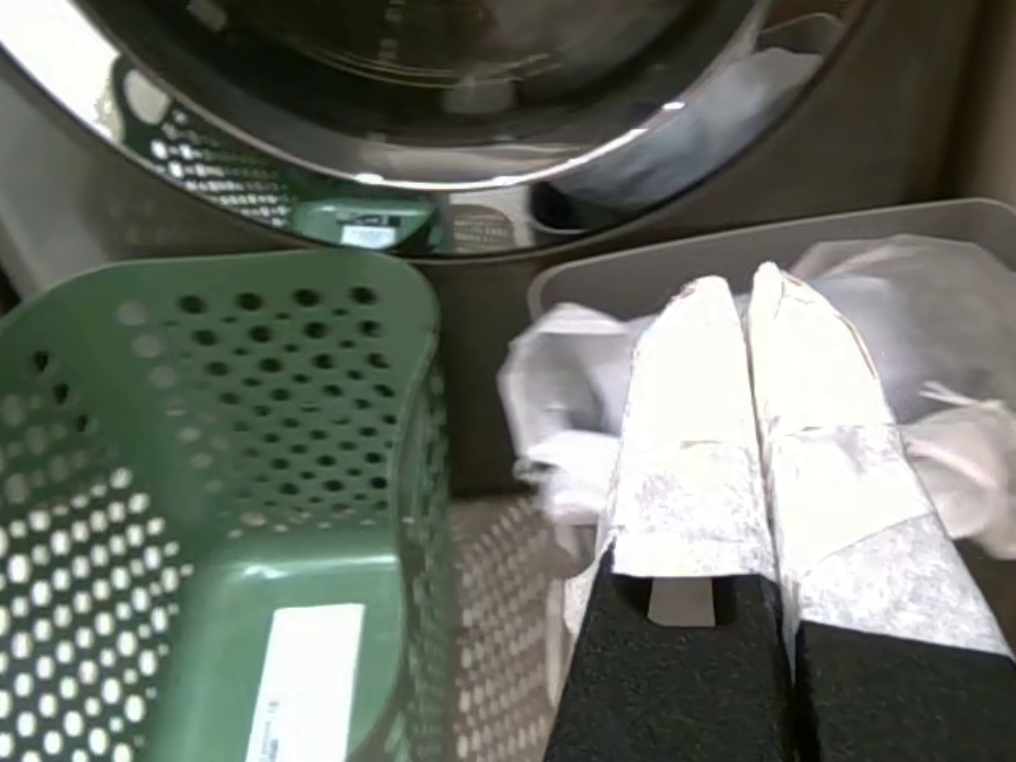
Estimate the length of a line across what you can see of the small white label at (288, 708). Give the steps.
Physical size ~ 7.3 cm
Endpoints: (256, 702), (348, 719)
Apparent size = sqrt((348 - 256)**2 + (719 - 702)**2) = 94 px
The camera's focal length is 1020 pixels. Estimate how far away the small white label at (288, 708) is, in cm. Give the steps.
Depth = focal length * physical size / apparent size = 1020 * 7.3 / 94 = 79.2 cm
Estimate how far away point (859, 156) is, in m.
0.699
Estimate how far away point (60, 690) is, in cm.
64.7
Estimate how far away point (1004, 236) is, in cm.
72.7
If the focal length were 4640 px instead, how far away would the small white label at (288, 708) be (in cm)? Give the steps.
Depth = focal length * physical size / apparent size = 4640 * 7.3 / 94 = 360.3 cm
